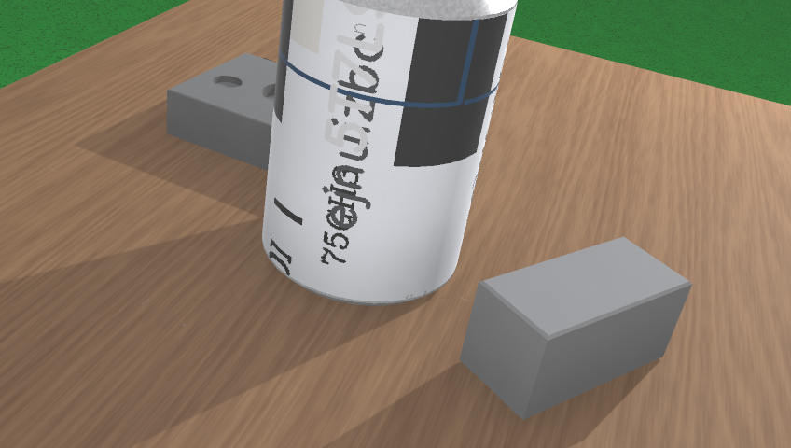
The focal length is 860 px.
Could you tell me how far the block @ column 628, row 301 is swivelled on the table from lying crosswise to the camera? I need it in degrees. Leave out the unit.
36
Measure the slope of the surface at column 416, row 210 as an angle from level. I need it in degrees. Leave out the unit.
90
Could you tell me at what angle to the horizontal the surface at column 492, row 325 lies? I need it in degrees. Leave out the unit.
90
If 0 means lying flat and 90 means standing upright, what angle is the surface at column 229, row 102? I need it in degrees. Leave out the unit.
0
